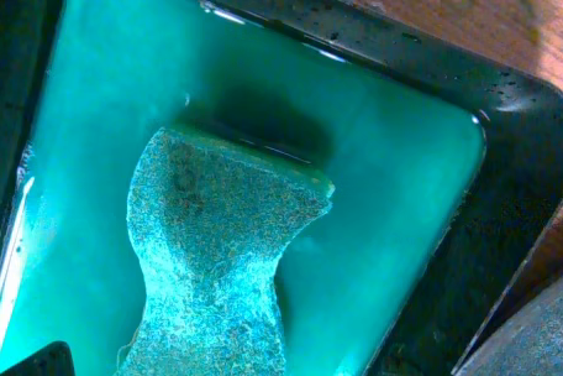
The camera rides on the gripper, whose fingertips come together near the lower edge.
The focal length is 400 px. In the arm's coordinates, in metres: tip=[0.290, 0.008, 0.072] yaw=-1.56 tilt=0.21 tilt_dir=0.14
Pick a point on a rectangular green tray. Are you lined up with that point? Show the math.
Rectangular green tray: at (521, 136)
Spot straight below the gripper: (229, 276)
Offset right in the picture ≈ 0.101 m
Offset up in the picture ≈ 0.052 m
Picture right, in the arm's axes = (cos(yaw), sin(yaw)) = (cos(-1.56), sin(-1.56)) = (0.011, -1.000)
Picture up, in the arm's axes = (-sin(yaw), cos(yaw)) = (1.000, 0.011)
Move = offset right × picture right + offset up × picture up = 0.101 × (0.011, -1.000) + 0.052 × (1.000, 0.011) = (0.053, -0.100) m
Goal = tip + move = (0.290, 0.008) + (0.053, -0.100) = (0.343, -0.092) m
Distance to move = √(0.053² + (-0.100)²) = 0.113 m
Lined up (within 0.02 m)? 0.113 ≥ 0.02, so no
